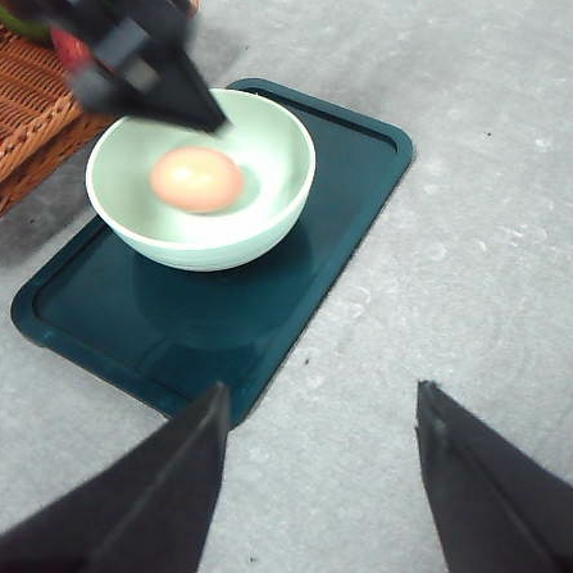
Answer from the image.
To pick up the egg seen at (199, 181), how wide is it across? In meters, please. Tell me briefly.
The estimated width of the egg seen at (199, 181) is 0.059 m.
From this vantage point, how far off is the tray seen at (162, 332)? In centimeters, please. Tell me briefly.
Measured from the camera, the tray seen at (162, 332) is 34.6 cm away.
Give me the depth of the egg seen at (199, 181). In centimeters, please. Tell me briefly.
The z-distance from the camera to the egg seen at (199, 181) is 37.4 cm.
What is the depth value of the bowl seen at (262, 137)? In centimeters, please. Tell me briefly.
The bowl seen at (262, 137) sits 38.4 cm from the camera.
